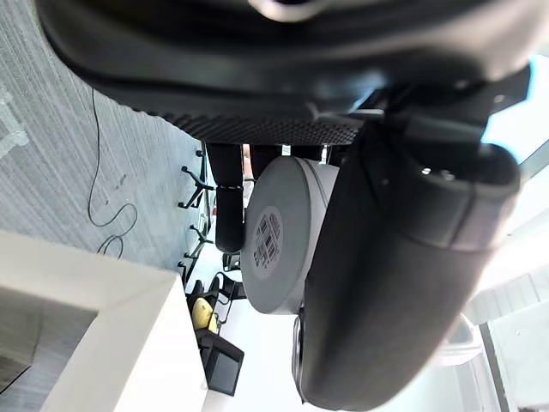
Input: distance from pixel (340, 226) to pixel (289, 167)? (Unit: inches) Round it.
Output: 2 inches
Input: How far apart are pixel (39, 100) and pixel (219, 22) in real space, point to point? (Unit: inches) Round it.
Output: 51 inches
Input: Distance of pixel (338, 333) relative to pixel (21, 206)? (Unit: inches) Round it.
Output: 53 inches
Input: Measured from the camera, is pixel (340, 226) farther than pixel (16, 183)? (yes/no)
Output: No
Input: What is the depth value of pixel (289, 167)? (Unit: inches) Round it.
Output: 4 inches
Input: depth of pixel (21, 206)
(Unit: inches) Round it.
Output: 37 inches
